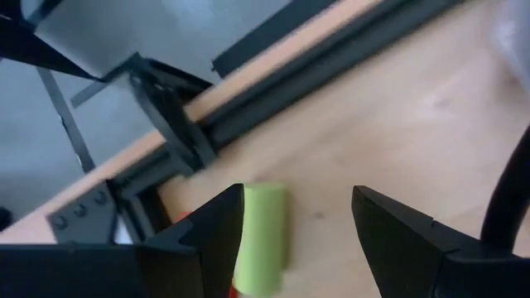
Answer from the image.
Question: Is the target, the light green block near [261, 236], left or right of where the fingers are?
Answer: left

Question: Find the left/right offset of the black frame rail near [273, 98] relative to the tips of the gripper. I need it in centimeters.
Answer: left 0.7 cm

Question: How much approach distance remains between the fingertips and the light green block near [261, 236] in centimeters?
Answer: 2.9 cm

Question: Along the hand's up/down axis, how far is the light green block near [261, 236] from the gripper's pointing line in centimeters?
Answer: down 4.1 cm

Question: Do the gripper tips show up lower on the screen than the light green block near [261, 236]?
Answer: no

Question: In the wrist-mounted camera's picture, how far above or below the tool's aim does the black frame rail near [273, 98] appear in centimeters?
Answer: up 3.2 cm

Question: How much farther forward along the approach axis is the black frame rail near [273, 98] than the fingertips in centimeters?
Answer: 5.6 cm

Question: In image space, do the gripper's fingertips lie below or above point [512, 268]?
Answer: above

